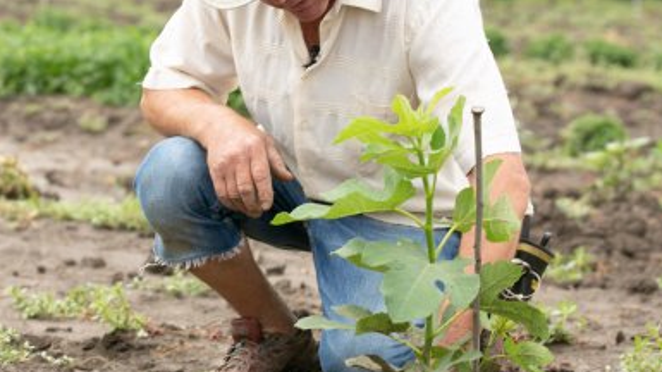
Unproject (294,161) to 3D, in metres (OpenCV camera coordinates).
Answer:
(-0.10, -0.07, 4.44)

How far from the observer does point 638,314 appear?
19.5ft

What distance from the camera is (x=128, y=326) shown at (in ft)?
17.1

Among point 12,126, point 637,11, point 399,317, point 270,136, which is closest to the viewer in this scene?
point 399,317

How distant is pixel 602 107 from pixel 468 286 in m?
8.43

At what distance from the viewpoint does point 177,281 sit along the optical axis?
5.96 meters

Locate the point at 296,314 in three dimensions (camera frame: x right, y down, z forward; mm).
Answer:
(-116, 432, 5386)

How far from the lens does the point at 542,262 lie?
4.12 meters

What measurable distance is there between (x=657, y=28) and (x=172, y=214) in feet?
50.4

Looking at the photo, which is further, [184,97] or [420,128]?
[184,97]

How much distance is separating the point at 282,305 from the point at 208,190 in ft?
1.67

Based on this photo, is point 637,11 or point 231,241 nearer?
point 231,241

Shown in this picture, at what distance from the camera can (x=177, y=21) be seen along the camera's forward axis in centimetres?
453

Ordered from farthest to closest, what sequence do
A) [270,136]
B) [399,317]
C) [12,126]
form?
[12,126], [270,136], [399,317]

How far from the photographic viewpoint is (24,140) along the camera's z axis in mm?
9667

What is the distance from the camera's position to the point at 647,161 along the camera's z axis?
29.4 feet

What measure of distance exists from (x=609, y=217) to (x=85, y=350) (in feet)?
10.9

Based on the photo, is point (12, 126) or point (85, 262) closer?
point (85, 262)

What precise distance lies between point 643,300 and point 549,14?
14.6 metres

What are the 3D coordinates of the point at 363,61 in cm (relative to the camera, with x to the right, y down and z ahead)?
(9, -33, 419)

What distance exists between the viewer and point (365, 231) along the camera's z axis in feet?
14.7

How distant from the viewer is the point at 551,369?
4.80m

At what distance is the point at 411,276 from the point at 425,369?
0.33 metres
